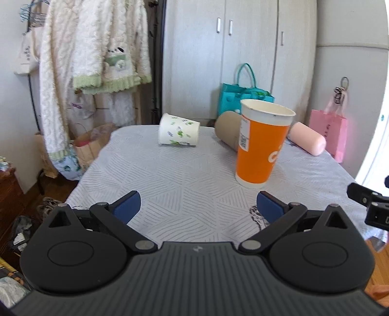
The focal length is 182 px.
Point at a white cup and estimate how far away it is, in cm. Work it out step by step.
Location: (178, 133)
Opposite edges: (158, 128), (198, 132)
Size in the image = sqrt((198 - 158)^2 + (132 - 128)^2) = 40 px
True size ≈ 8.6 cm
Distance from the camera = focal length * true size / size in the image = 182 * 8.6 / 40 = 39.1 cm
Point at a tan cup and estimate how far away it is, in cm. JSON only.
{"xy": [227, 132], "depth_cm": 39.5}
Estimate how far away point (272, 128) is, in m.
0.23
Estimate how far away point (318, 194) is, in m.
0.28
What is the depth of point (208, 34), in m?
0.90
